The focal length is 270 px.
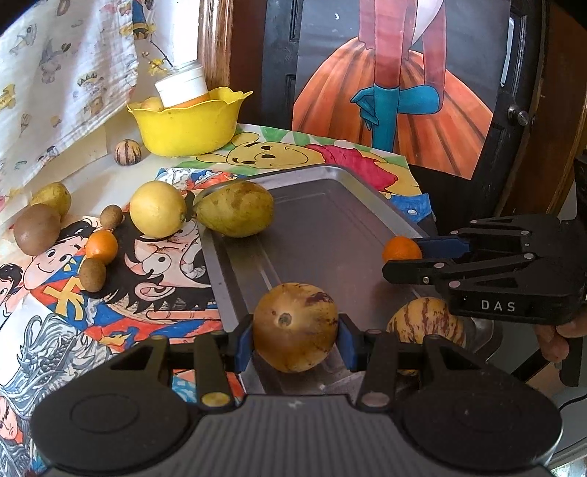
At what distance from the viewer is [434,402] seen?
0.053 metres

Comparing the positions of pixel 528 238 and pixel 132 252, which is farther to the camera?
pixel 132 252

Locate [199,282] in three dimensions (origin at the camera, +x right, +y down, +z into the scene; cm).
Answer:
(-8.0, 2.3, 21.5)

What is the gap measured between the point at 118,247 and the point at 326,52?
0.689m

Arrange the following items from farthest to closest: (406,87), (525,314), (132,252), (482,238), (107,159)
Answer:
1. (406,87)
2. (107,159)
3. (132,252)
4. (482,238)
5. (525,314)

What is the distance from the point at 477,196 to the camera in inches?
30.08

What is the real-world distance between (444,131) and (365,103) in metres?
0.249

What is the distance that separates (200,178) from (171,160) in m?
0.123

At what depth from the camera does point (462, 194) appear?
2.540ft

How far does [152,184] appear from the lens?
9.11 inches

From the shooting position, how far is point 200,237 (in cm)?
23.9

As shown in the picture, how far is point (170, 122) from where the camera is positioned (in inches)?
13.17

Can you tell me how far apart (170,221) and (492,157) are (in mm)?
910

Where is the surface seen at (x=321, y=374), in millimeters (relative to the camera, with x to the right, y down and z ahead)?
(16, 77, 161)

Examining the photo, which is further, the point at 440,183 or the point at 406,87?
the point at 440,183

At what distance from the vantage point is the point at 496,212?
75.4 cm

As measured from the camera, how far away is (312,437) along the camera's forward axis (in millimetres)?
47

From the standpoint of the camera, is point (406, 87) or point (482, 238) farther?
point (406, 87)

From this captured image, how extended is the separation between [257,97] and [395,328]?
734mm

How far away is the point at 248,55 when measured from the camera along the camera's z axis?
531mm

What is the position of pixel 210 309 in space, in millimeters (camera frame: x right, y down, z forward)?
(-65, 42, 196)

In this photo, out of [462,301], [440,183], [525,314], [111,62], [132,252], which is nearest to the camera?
[525,314]

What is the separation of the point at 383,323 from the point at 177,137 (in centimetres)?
37.8
